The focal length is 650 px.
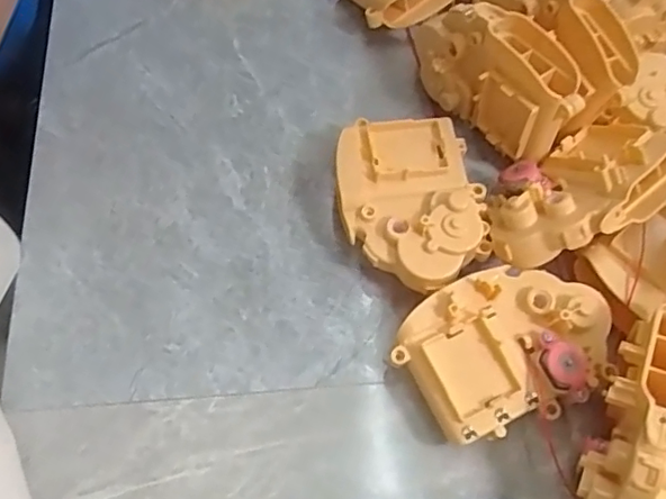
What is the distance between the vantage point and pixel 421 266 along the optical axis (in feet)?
1.042

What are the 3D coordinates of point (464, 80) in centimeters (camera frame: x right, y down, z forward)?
(7.4, -9.5, 36.3)

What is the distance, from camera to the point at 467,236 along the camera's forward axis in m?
0.318

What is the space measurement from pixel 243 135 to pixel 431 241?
0.455ft

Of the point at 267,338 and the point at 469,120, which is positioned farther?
the point at 469,120

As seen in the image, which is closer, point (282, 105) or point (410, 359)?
point (410, 359)

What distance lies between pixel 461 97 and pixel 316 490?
0.747 ft

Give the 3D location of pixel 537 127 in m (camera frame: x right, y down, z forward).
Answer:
(0.106, -0.064, 0.337)

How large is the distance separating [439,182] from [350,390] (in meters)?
0.118

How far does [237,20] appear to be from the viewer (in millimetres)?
424

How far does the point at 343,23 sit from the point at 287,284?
18.9 cm

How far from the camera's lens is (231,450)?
0.310 m

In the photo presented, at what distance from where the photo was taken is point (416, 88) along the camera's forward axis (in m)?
0.401

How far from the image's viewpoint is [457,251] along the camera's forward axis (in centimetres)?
31.6

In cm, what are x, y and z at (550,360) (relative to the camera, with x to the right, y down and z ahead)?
(9.9, 5.0, 29.3)

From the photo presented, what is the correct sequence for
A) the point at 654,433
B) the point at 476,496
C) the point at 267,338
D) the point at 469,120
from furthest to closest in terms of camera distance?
the point at 469,120, the point at 267,338, the point at 476,496, the point at 654,433

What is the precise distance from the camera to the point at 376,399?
1.060 ft

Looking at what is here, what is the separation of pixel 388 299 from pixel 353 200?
56mm

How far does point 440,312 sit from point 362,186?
81 millimetres

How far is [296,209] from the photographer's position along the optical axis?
1.203ft

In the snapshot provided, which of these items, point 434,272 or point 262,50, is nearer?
point 434,272

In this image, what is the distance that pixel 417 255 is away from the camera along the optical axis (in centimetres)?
31.9

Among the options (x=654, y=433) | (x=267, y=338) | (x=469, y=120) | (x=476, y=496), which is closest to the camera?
(x=654, y=433)
